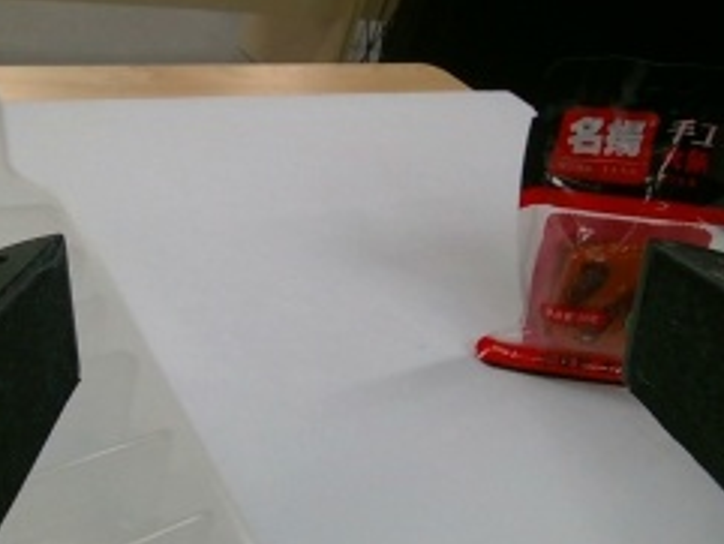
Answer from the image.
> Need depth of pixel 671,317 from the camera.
around 9.5 cm
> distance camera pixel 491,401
around 31.0 cm
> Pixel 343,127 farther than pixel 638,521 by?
around 20.3 cm
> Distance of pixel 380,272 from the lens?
around 36.1 cm
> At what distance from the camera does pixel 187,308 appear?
around 29.2 cm
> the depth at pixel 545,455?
around 29.4 cm
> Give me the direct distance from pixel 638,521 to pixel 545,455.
around 4.2 cm
